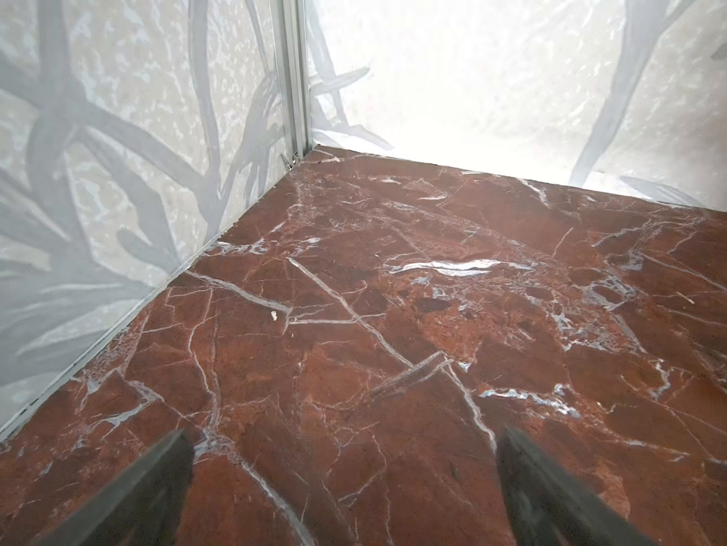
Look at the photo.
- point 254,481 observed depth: 6.0 in.
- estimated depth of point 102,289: 10.0 in.
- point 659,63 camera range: 13.1 in.
